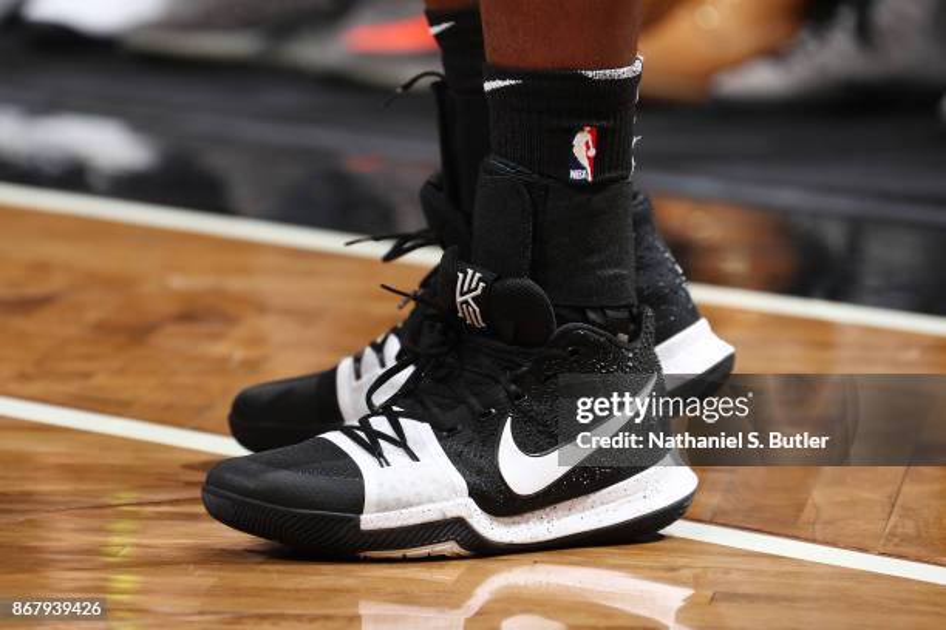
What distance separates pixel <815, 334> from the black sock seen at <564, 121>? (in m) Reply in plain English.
I'd say 0.62 meters.
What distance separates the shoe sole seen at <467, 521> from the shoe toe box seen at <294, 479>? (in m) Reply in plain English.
I'd say 0.11 meters.
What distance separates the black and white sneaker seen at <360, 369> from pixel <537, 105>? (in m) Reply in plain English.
I'd say 0.29 meters.
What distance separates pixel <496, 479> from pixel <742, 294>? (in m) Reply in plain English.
I'd say 0.71 meters.
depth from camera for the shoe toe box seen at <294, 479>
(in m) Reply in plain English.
Somewhere near 1.62 meters.
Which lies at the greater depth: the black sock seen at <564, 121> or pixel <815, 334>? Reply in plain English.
The more distant is pixel <815, 334>.
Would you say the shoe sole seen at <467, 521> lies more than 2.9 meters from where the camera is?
no
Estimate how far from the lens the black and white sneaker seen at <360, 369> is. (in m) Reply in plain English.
Estimated at 1.83 meters.
